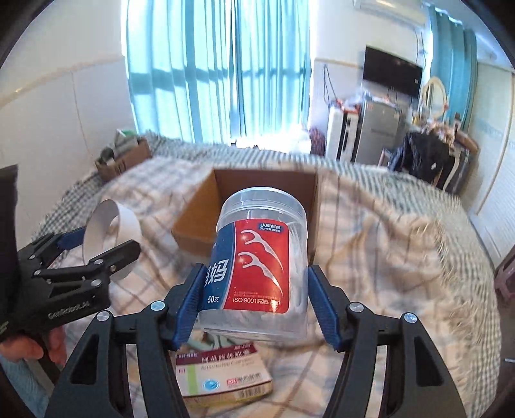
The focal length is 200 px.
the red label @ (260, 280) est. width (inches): 1.1
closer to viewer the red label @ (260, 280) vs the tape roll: red label
